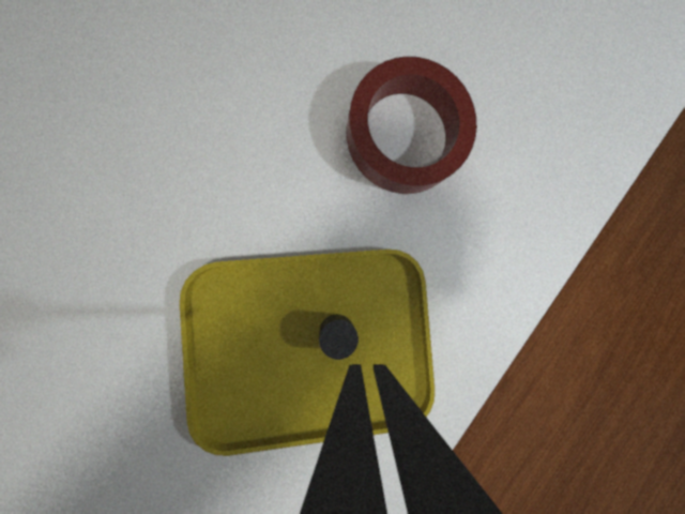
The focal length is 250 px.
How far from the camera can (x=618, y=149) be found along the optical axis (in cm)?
24.8

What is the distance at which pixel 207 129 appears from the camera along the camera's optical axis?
0.699 ft

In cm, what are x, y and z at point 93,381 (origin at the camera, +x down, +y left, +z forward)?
(9.8, 19.5, 19.9)

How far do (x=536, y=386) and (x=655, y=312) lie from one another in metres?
0.545

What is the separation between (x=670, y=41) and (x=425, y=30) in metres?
0.257

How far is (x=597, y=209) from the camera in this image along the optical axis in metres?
0.244

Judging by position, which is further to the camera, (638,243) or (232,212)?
(638,243)

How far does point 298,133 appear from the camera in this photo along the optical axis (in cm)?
22.0

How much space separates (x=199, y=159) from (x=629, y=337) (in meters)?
1.431

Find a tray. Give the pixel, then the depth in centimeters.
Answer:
(276, 351), 21.0 centimeters

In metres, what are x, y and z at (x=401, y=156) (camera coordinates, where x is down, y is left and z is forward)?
(-0.090, -0.053, 0.228)

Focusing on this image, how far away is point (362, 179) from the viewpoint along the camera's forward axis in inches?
8.81

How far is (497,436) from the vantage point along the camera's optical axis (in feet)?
2.880

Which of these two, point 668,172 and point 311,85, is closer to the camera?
point 311,85

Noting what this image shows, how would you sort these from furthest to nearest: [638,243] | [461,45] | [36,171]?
[638,243]
[461,45]
[36,171]

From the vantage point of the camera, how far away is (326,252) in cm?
21.9

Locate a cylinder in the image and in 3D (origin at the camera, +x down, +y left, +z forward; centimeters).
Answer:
(337, 336), at (6.0, 0.4, 19.1)

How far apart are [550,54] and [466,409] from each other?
1.124 feet

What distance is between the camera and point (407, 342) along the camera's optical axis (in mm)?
220
